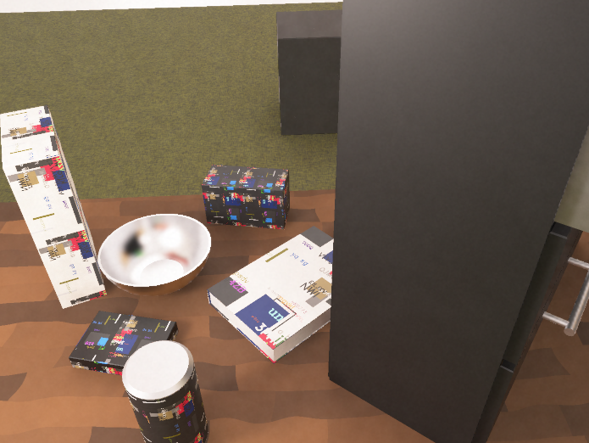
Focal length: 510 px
Is the camera more than 500 centimetres away from the surface at (x=196, y=176)? (Y/N)
Answer:
N
Which sits in front relative to the camera, the bowl near (x=155, y=254) or the box near (x=118, y=340)?
Answer:
the box
how far is it the can near (x=166, y=400) to the surface at (x=41, y=251)
Answer:
29.6 centimetres
Please report the distance between the lens and the can near (x=166, y=400).
Answer:
46.1 centimetres
Camera-wise, the book near (x=280, y=294) or the surface at (x=363, y=285), which is closer?
Answer:
the surface at (x=363, y=285)
How far away does the surface at (x=520, y=151) sit from the point where this was shot?
Answer:
32.7 centimetres
Find the depth of the surface at (x=322, y=239).
Answer:
76.6 centimetres
How far is the surface at (x=8, y=344) from the bowl near (x=155, y=254)?
Answer:
22.6 centimetres
